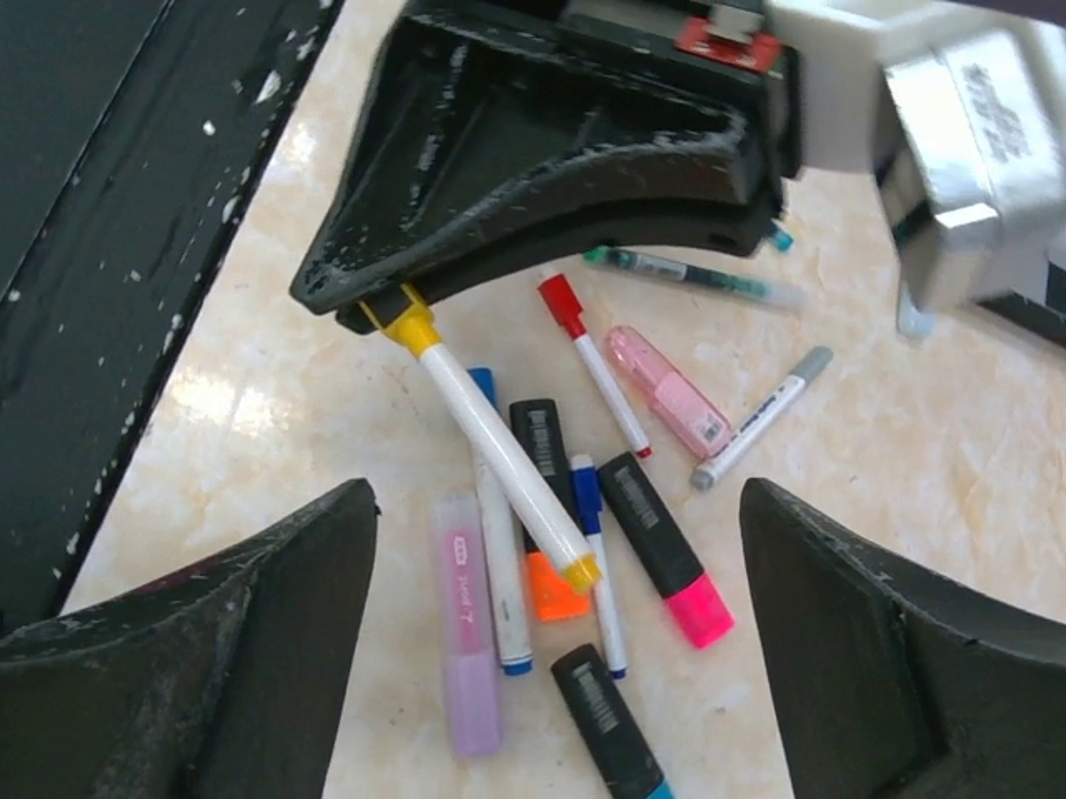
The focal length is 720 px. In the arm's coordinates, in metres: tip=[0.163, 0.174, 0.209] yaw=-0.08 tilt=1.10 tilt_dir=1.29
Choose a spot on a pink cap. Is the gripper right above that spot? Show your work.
Pink cap: pixel (697, 606)
Where the gripper would land: (532, 507)
Error right in the picture ~ 0.145 m
Error up in the picture ~ -0.039 m
Picture right, in the arm's axes = (cos(yaw), sin(yaw)) = (cos(-0.08), sin(-0.08)) = (0.997, -0.080)
Picture up, in the arm's axes = (-sin(yaw), cos(yaw)) = (0.080, 0.997)
Move = error right * picture right + error up * picture up = 0.145 * (0.997, -0.080) + (-0.039) * (0.080, 0.997) = (0.141, -0.050) m
New position = tip + move = (0.163, 0.174) + (0.141, -0.050) = (0.304, 0.124) m
Length of the move = sqrt(0.141**2 + (-0.050)**2) = 0.150 m
Lined up (within 0.02 m)? 0.150 >= 0.02, so no
